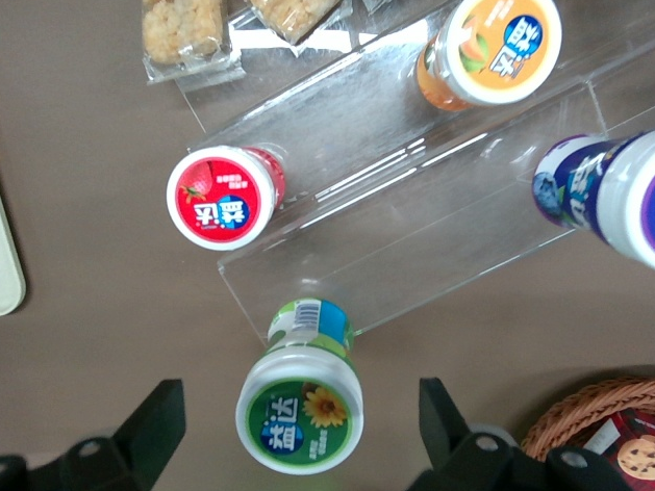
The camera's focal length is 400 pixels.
**Can you tell me which is farther away, the cream tray at (4, 264) or the green gum at (301, 409)?**
The cream tray.

**depth check: the blue-lidded bottle at (608, 198) vs the surface at (65, 40), which is farther**
The surface at (65, 40).

**Which sits closer to the camera, the wicker basket at (598, 422) or the orange-lidded bottle at (498, 47), in this frame?**
The orange-lidded bottle.

**How far from the camera would you say the red-lidded bottle at (220, 196) is?**
Roughly 8.2 inches.

